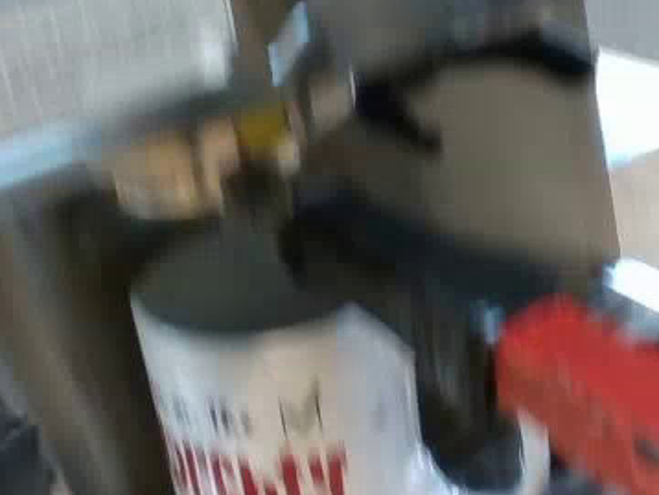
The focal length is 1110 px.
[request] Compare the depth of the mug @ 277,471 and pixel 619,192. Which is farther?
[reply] Pixel 619,192
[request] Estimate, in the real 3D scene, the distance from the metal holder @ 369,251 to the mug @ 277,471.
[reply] 0.106 m
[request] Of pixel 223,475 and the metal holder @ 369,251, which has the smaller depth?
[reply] The metal holder @ 369,251
